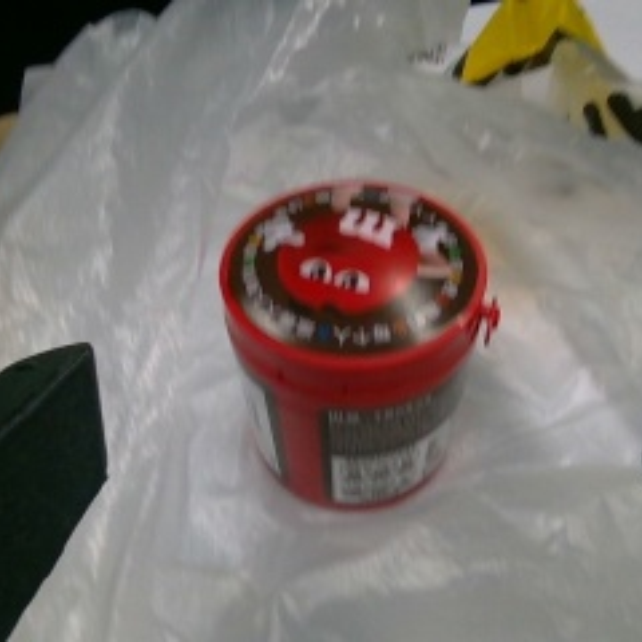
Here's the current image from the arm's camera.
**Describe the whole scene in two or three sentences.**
A round red container with a brown and red lid, decorated with a cartoon face, stands on crumpled translucent plastic. A dark gripper finger comes in from the left edge. Something yellow with black markings is partly visible at the top right.

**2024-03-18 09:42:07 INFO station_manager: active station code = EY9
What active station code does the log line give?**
Station code EY9

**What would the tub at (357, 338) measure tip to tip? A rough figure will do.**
about 93 millimeters

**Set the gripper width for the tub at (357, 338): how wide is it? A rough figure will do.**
about 62 millimeters

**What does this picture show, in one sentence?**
It shows a small red lidded container with a cartoon face on top, sitting on a wrinkled sheet of clear plastic.

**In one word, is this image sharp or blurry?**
Blurry

